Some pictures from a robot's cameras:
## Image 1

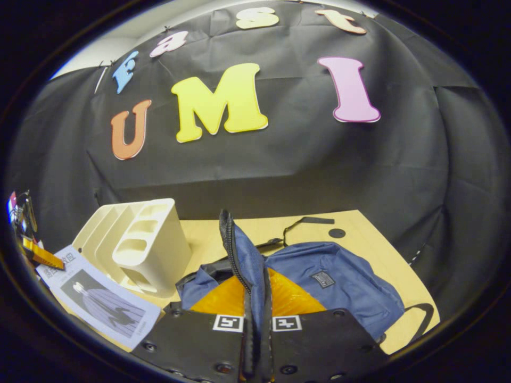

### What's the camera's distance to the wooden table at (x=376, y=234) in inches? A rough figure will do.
18

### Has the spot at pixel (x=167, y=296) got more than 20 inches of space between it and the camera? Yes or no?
no

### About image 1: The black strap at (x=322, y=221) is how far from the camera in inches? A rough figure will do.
24

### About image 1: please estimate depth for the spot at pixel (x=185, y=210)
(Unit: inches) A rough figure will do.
28

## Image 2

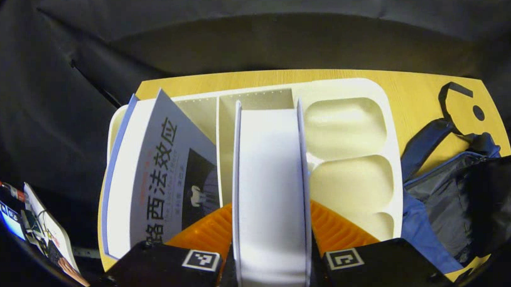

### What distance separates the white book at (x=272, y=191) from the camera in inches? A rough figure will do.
4

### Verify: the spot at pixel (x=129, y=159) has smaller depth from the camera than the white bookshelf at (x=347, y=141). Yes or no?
yes

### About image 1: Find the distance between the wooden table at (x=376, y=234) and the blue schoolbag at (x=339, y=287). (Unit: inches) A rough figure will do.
12

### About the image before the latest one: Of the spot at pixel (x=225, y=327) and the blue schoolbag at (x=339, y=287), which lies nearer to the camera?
spot at pixel (x=225, y=327)

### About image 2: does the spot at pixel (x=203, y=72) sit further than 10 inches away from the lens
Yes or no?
yes

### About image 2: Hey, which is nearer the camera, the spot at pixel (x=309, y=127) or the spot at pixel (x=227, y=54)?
spot at pixel (x=309, y=127)

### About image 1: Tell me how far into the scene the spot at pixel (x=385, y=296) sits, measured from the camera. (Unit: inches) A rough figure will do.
8

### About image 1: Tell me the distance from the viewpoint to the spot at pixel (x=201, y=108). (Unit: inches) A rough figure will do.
22

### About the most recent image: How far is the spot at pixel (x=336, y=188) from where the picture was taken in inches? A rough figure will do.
7

